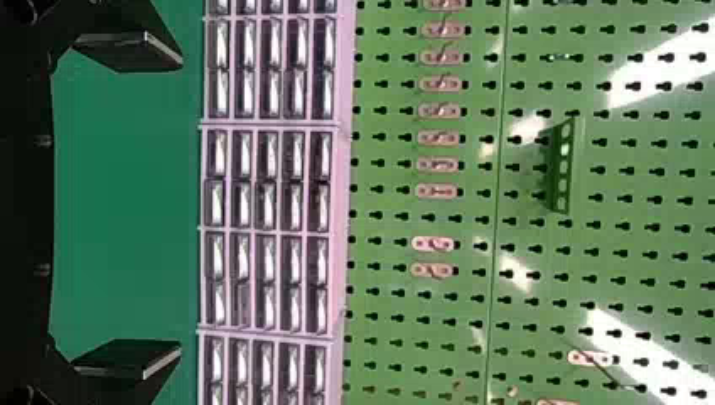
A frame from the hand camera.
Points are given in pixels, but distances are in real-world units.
Euclidean pixel [301, 64]–pixel [562, 108]: 0.47m
distance camera to pixel [661, 356]: 0.65m
pixel [562, 108] depth from viewpoint: 0.65m
